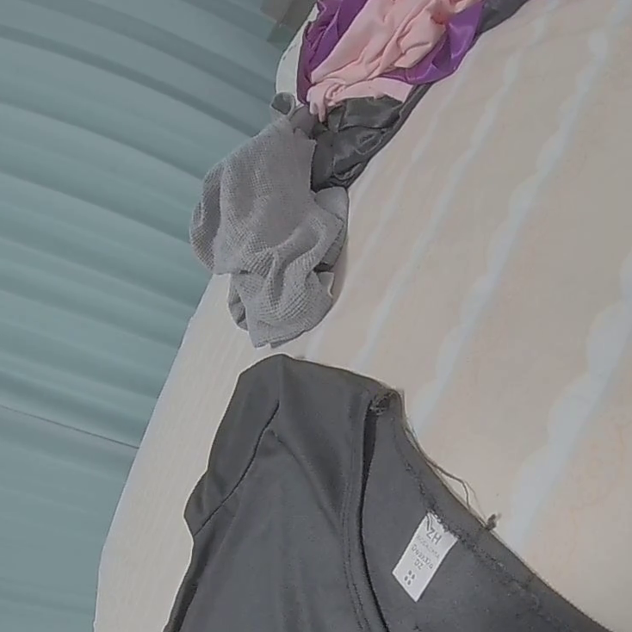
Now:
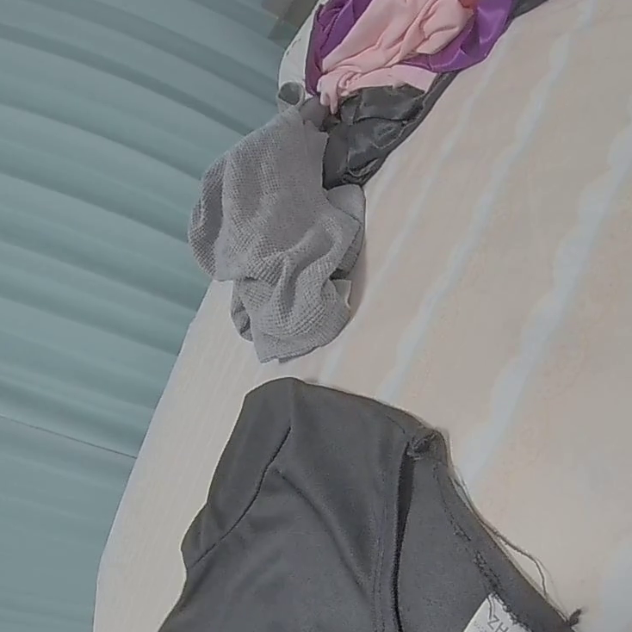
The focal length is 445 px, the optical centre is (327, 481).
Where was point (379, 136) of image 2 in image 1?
[361, 143]
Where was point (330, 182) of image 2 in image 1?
[317, 184]
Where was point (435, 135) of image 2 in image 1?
[408, 143]
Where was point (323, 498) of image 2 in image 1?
[304, 454]
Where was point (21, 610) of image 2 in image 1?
[25, 600]
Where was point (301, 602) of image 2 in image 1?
[286, 545]
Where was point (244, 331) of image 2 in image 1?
[241, 320]
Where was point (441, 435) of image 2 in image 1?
[398, 394]
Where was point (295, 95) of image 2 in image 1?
[287, 104]
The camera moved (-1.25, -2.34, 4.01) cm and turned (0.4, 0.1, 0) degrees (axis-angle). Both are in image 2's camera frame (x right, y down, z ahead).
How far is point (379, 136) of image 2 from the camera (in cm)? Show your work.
In image 1: (361, 143)
Lens distortion: too large to triangulate
Depth by eye ≈ 32.3 cm
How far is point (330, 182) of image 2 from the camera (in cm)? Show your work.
In image 1: (317, 184)
Lens distortion: too large to triangulate
Depth by eye ≈ 35.4 cm
